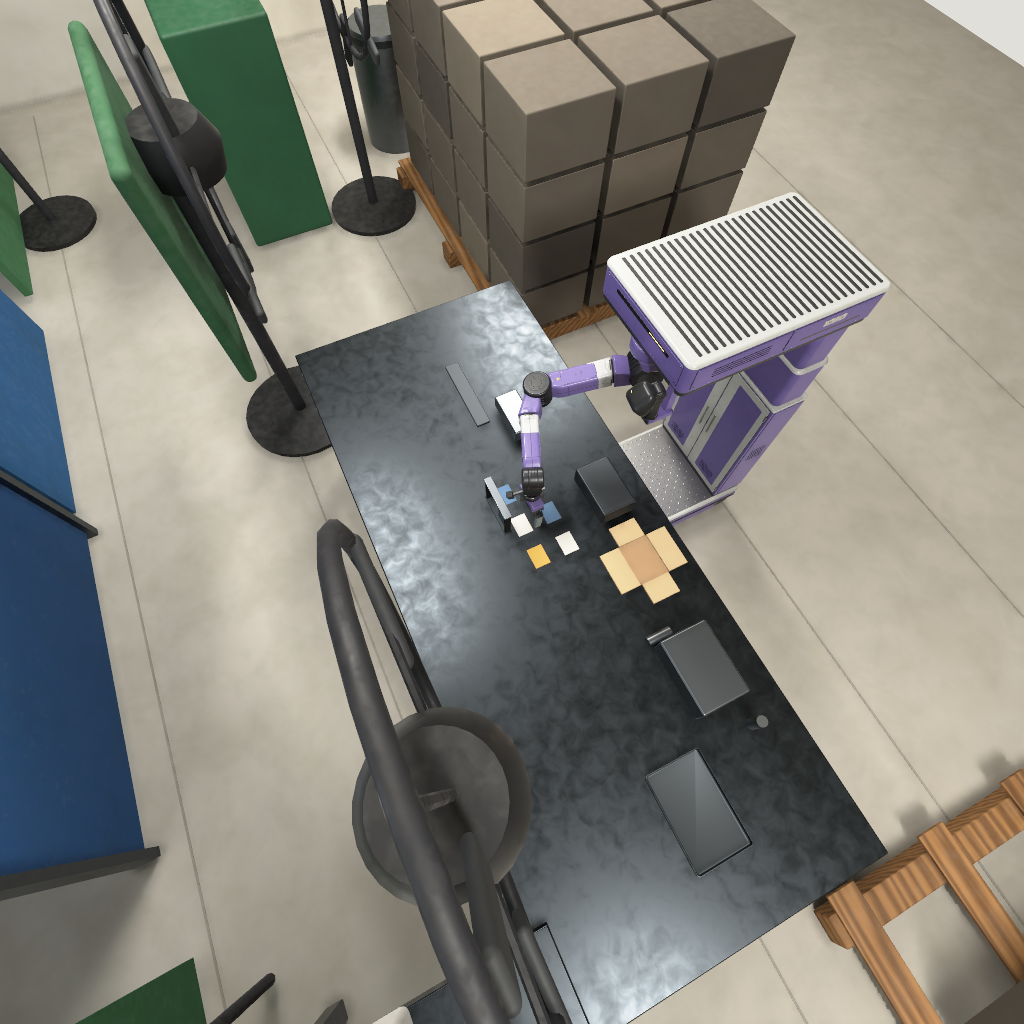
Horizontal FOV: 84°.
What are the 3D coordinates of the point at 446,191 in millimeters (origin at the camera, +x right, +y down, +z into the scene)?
(-421, -2059, 3661)

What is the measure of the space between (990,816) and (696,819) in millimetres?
1616

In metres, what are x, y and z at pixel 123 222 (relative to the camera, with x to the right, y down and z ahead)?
(-2.773, -2.066, 4.069)

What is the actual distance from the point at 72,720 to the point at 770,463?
356.4 centimetres

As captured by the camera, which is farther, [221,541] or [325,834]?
[221,541]

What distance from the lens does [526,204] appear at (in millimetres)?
2686

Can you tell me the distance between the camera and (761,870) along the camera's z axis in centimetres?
168.5

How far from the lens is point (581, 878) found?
5.493 feet

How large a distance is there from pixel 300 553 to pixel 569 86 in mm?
2501

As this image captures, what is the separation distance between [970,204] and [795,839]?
480.0 centimetres

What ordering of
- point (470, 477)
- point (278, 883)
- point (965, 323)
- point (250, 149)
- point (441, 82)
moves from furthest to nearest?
point (965, 323)
point (250, 149)
point (441, 82)
point (278, 883)
point (470, 477)

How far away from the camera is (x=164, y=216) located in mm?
1866

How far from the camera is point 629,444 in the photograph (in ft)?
10.107

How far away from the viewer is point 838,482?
3.204 meters

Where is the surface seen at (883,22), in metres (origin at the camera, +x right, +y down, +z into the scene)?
(3.418, -4.504, 5.245)

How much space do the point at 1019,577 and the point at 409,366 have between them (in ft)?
10.752

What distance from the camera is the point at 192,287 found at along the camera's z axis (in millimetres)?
1979

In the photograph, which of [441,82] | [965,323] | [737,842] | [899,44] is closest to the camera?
[737,842]

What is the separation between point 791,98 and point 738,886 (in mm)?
5723

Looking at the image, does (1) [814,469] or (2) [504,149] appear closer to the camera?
(2) [504,149]

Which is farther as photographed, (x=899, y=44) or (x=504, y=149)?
(x=899, y=44)

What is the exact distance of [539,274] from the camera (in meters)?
3.109

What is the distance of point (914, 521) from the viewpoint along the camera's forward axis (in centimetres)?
310.4
